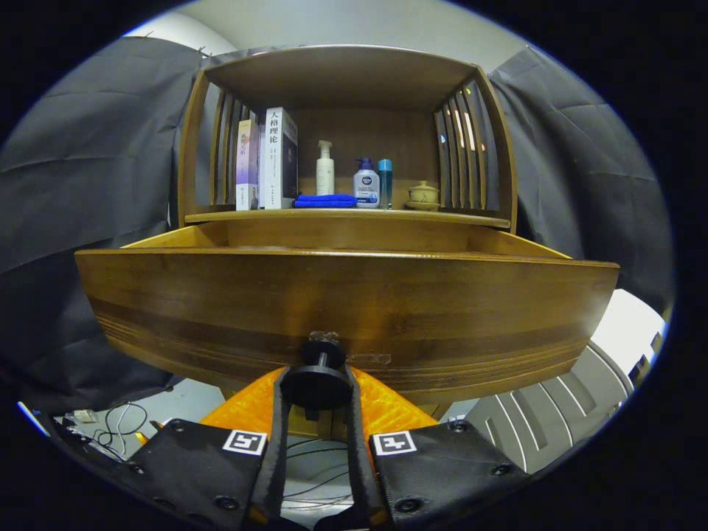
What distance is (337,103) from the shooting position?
54.9cm

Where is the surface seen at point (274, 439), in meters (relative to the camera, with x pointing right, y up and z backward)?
(-0.025, -0.068, -0.058)

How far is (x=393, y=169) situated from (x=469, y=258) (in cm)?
59.5

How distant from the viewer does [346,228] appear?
414 mm

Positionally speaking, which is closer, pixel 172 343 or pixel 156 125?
pixel 172 343

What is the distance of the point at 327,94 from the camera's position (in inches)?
19.04

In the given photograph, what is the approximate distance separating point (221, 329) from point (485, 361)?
0.193 m

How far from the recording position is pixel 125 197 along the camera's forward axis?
0.539 metres

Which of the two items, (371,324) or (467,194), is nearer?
(371,324)

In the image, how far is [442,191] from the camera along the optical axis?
2.021ft

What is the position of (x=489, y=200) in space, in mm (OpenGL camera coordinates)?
(268, 145, -405)

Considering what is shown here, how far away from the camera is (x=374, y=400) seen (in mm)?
97

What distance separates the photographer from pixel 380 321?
0.446 feet

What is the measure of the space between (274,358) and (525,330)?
7.30 inches

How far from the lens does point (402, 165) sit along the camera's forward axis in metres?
0.628

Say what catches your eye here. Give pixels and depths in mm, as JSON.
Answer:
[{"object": "wooden drawer", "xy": [347, 302], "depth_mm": 132}, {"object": "small lidded pot", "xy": [422, 195], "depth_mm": 543}, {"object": "small bottle", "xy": [366, 184], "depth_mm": 530}, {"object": "white pump bottle", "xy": [325, 169], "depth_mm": 537}, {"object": "folded blue cloth", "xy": [325, 199], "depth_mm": 498}]

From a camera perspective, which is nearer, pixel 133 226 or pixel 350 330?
pixel 350 330

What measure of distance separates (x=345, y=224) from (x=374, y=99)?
47.2 cm
